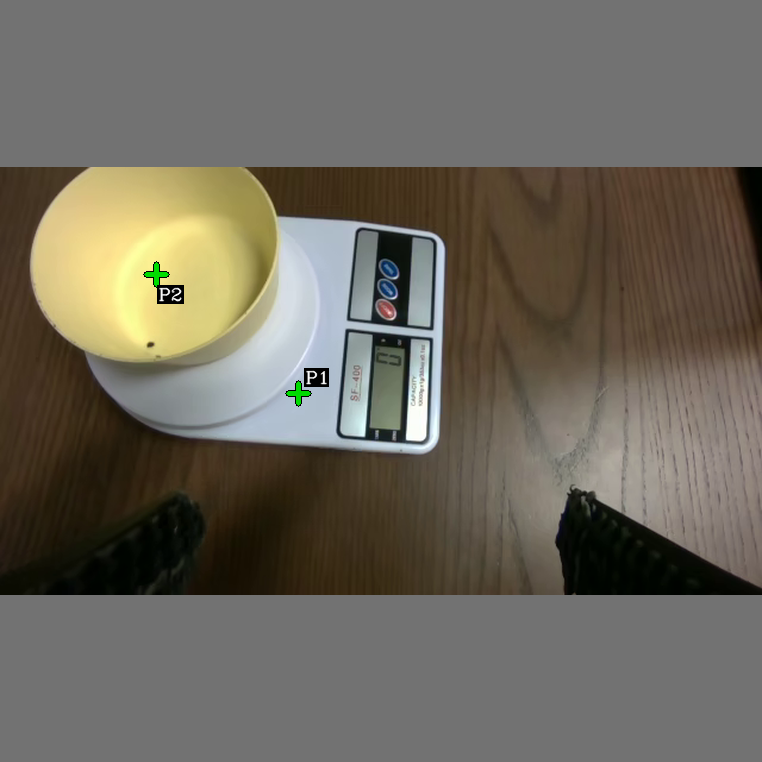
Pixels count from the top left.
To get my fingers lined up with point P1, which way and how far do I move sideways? Left: 5.1cm.
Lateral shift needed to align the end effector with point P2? Left: 13.4cm.
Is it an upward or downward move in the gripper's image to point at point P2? Up.
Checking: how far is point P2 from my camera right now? 22.7cm.
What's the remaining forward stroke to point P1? 13.6cm.
